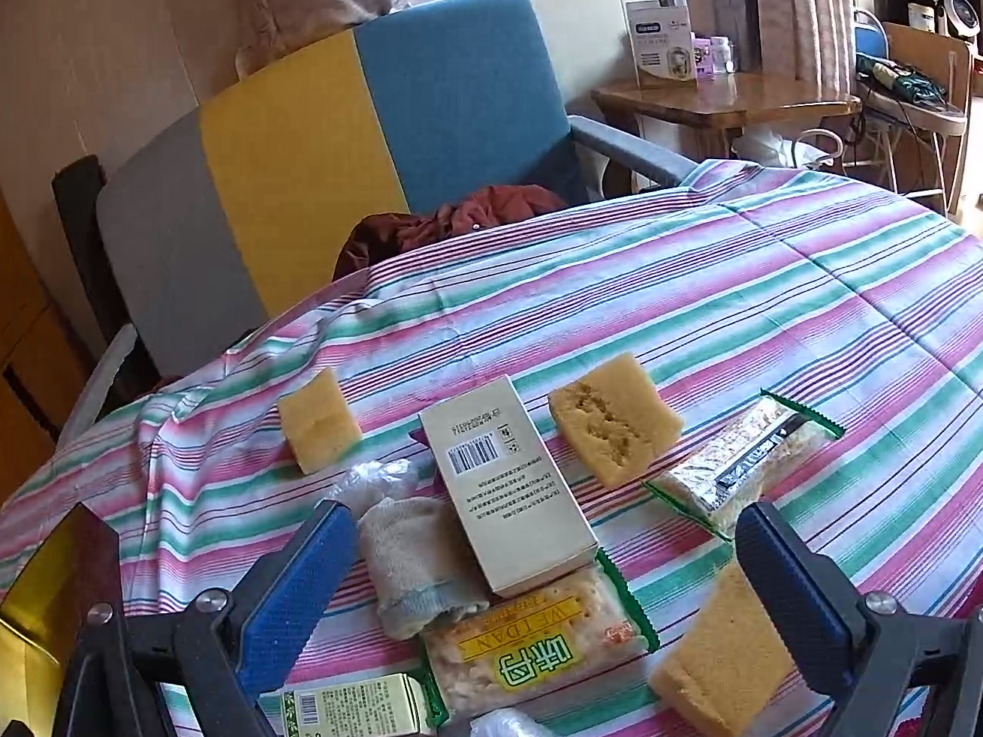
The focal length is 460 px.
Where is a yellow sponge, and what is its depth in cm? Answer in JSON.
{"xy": [611, 416], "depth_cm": 26.2}
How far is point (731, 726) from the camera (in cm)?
10.8
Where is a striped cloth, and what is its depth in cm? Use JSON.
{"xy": [824, 290], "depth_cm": 34.5}
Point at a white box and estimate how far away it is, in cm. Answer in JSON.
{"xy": [527, 530], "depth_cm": 18.9}
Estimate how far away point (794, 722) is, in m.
0.133
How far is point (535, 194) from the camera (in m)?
0.773
